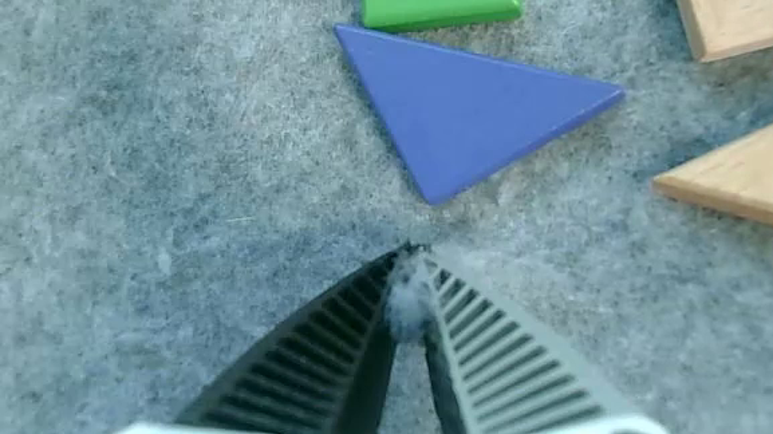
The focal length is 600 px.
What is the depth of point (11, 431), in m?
0.150
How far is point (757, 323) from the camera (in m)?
0.120
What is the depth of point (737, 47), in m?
0.118
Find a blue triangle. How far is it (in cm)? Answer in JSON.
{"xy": [462, 114], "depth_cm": 12.7}
